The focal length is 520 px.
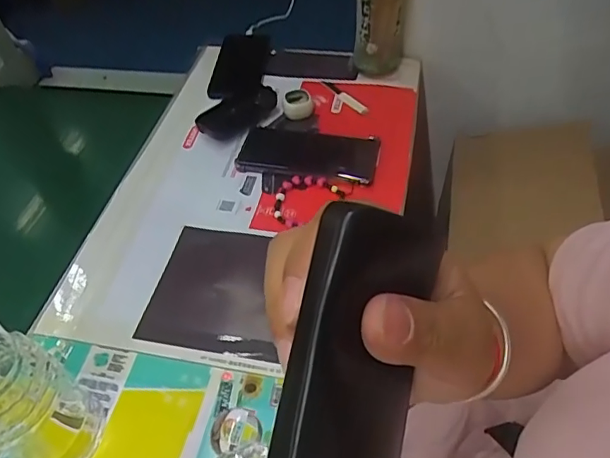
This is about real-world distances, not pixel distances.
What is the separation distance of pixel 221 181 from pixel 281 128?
10.7 centimetres

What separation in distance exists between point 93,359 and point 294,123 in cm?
36.6

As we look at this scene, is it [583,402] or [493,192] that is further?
[493,192]

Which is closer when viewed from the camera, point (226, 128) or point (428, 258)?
point (428, 258)

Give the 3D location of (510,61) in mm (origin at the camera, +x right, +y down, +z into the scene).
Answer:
(289, -234, 725)

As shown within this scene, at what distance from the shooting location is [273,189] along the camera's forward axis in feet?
1.953

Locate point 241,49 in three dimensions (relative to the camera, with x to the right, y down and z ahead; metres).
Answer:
(-0.097, -0.274, 0.788)

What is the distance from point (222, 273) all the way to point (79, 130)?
59.8cm

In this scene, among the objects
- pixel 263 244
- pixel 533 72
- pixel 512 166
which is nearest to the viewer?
pixel 263 244

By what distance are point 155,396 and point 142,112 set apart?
1.902 feet

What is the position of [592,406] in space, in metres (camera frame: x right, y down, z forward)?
(0.153, 0.094, 0.275)

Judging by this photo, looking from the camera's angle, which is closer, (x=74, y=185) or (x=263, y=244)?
(x=263, y=244)

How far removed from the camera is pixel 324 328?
0.538 feet

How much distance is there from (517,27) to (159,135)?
45.8 centimetres

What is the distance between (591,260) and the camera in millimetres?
321

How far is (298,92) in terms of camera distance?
0.676 meters

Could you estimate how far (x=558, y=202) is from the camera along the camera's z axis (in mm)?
975

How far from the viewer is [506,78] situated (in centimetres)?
77.4

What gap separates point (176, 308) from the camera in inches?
20.00

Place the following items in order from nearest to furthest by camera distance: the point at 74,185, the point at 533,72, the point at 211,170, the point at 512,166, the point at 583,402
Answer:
the point at 583,402, the point at 211,170, the point at 533,72, the point at 512,166, the point at 74,185

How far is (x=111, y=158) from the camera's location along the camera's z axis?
1024mm

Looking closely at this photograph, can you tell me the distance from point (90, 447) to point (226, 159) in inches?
13.48

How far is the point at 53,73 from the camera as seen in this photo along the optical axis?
0.903 metres
